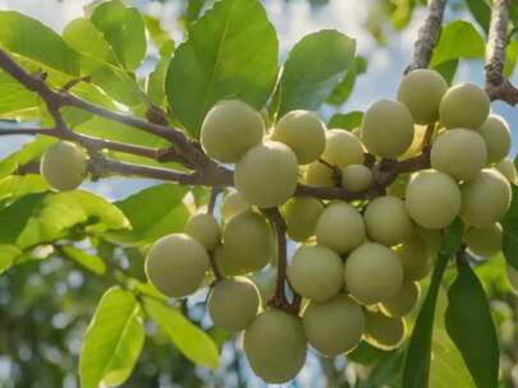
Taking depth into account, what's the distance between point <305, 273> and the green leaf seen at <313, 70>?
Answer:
10.3 cm
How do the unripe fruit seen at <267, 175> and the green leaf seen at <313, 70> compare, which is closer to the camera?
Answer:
The unripe fruit
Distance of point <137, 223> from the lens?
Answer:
57.9 cm
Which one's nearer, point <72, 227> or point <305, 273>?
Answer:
Point <305, 273>
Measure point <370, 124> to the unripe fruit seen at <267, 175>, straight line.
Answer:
5.2 cm
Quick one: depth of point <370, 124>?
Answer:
47.0 cm
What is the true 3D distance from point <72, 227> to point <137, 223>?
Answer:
3.4 cm
